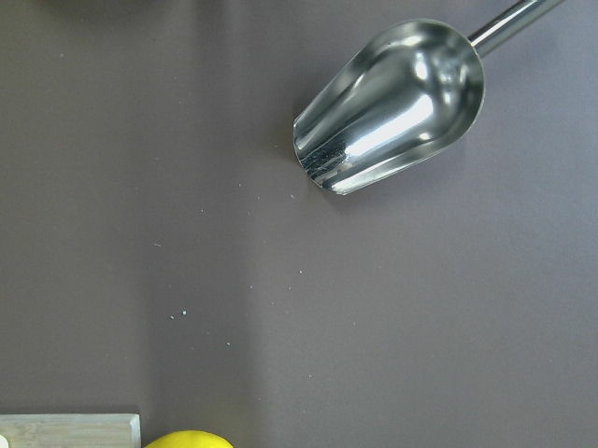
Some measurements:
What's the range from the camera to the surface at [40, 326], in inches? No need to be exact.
14 in from the camera.

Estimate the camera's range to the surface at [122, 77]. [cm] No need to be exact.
Approximately 36 cm.

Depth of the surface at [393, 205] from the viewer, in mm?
It's roughly 355 mm from the lens.

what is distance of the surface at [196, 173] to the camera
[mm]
It's roughly 356 mm from the lens.

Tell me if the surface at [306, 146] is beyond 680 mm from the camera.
No

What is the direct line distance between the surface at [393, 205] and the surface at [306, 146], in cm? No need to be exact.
It comes to 9 cm.

